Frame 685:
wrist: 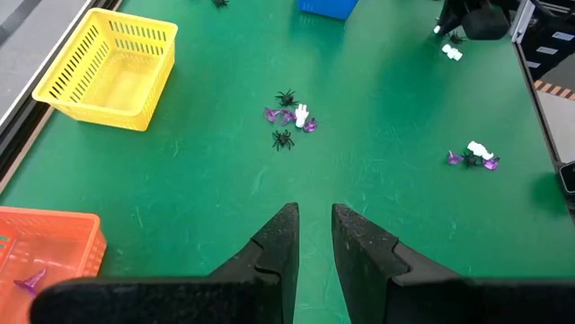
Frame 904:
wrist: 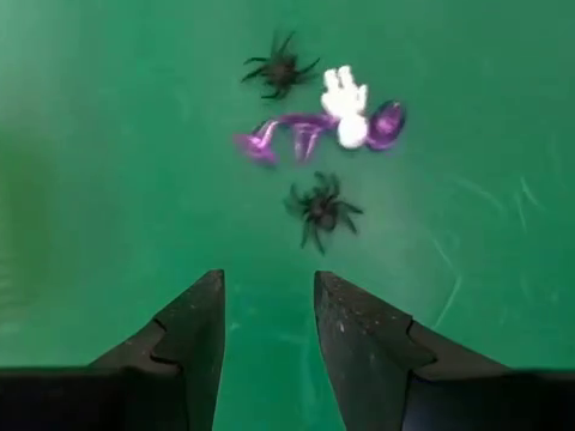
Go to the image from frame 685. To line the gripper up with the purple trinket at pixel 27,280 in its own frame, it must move 5.7 inches down.
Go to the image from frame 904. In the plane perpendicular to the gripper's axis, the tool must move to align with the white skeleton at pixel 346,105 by 1.5 inches right and 1.7 inches up.
